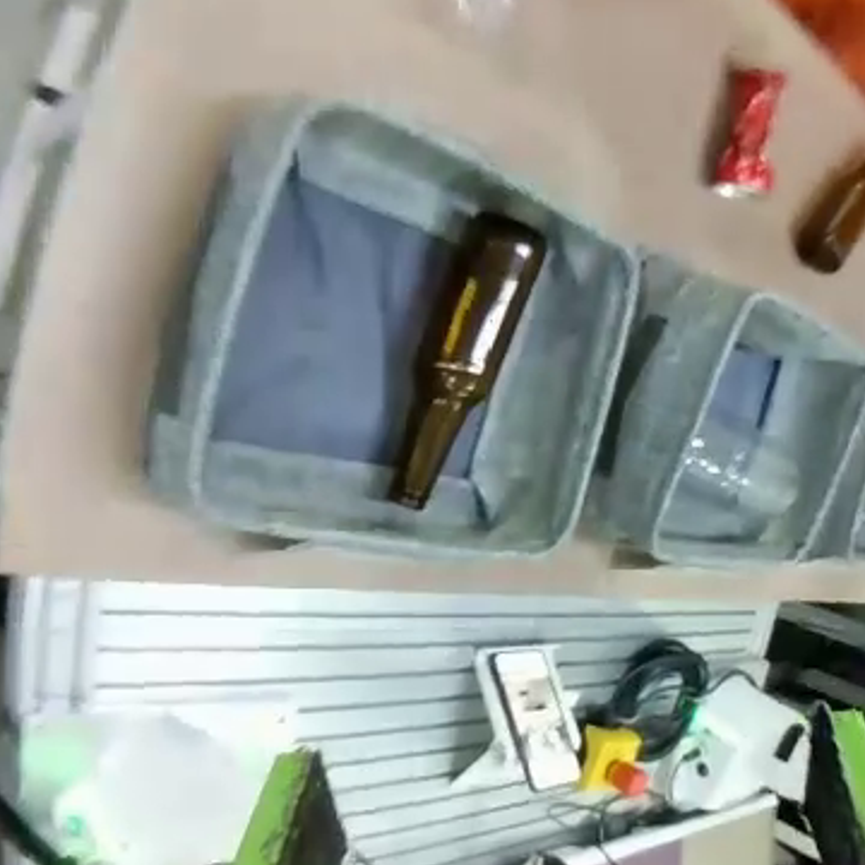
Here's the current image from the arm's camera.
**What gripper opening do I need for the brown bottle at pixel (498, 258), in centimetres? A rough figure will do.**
5 cm

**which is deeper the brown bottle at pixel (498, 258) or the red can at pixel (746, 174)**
the red can

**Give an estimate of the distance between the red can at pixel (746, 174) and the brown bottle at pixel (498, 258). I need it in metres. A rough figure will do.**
0.29 m

